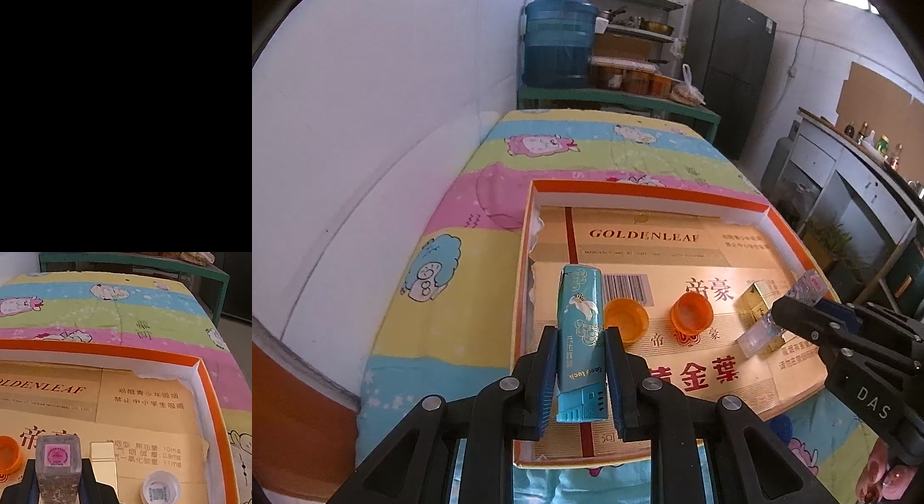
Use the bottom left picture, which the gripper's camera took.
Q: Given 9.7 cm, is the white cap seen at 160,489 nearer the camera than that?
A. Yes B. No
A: B
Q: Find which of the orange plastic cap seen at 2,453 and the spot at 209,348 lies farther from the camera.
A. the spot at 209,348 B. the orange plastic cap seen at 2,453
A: A
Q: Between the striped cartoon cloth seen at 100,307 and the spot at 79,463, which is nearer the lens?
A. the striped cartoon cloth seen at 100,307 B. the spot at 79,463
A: B
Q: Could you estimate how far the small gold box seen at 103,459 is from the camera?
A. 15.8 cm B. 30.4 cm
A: A
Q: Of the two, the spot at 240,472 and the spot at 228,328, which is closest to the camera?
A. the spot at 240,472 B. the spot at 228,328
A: A
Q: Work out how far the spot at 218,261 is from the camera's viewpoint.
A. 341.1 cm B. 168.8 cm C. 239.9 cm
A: B
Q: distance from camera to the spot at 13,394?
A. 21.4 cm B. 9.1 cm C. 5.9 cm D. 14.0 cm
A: A
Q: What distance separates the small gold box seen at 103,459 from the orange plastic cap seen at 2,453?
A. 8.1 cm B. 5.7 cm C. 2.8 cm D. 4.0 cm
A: A
